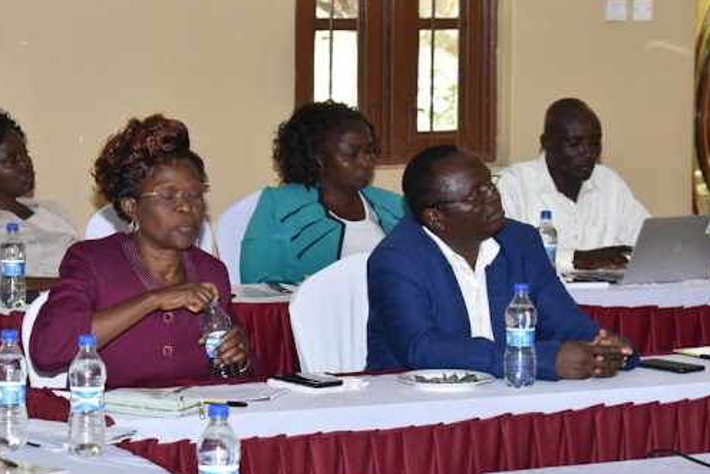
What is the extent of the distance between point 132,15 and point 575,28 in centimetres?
234

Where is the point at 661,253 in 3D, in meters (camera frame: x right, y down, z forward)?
(1.10, 0.06, 5.23)

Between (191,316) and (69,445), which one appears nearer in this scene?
(69,445)

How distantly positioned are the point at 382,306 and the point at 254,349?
3.34 feet

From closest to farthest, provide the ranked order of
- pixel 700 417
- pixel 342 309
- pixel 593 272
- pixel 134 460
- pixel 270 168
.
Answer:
1. pixel 134 460
2. pixel 700 417
3. pixel 342 309
4. pixel 593 272
5. pixel 270 168

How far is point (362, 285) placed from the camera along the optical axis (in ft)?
13.6

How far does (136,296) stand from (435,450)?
82 cm

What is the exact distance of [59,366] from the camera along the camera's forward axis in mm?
3417

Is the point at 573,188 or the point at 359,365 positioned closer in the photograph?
the point at 359,365

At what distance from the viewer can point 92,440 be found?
2717mm

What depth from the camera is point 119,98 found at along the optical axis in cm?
674

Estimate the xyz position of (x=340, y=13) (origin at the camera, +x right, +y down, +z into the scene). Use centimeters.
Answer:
(-7, -110, 714)

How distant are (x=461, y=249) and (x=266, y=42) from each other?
3.33 metres

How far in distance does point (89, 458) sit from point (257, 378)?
83cm

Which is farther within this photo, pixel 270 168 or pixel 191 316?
pixel 270 168

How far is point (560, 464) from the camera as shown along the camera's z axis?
10.5ft

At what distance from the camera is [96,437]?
2.72 meters

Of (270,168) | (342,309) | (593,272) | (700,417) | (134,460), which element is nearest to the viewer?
(134,460)

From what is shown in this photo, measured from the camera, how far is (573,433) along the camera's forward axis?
3.19 meters

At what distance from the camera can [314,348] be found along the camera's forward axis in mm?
4075

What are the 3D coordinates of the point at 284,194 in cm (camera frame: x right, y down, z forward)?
(-27, -16, 548)

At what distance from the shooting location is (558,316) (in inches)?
154

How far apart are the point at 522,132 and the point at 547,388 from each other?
417 cm
